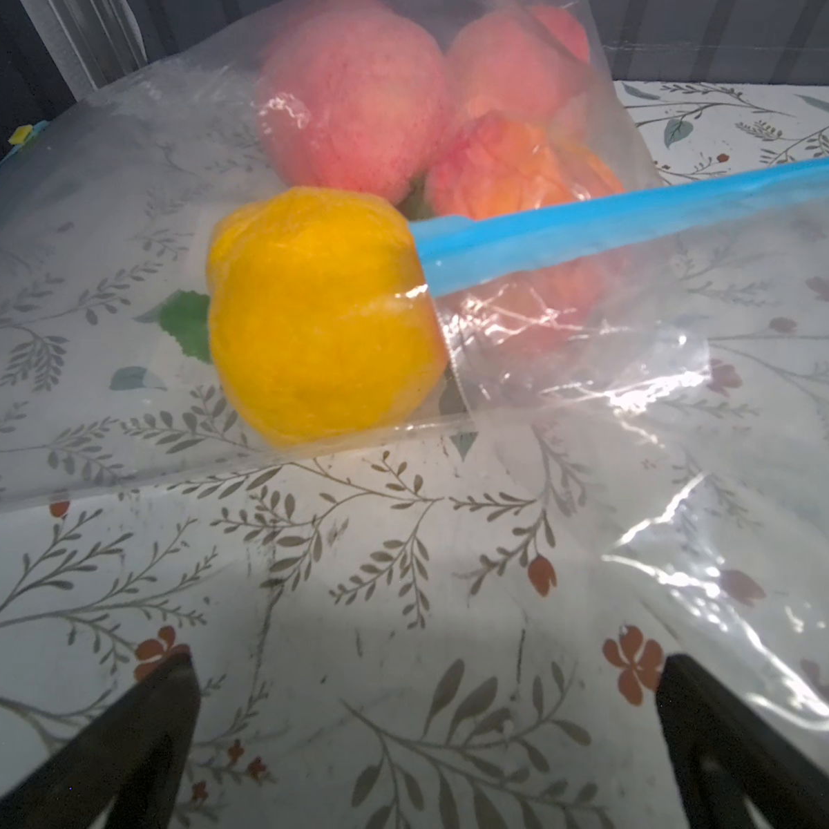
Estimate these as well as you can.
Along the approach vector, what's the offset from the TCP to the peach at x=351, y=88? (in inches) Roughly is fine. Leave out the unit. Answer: 4
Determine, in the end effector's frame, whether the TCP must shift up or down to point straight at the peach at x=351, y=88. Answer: up
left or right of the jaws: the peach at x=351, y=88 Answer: left
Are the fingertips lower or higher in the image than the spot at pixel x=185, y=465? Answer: lower
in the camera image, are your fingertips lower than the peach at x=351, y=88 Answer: yes
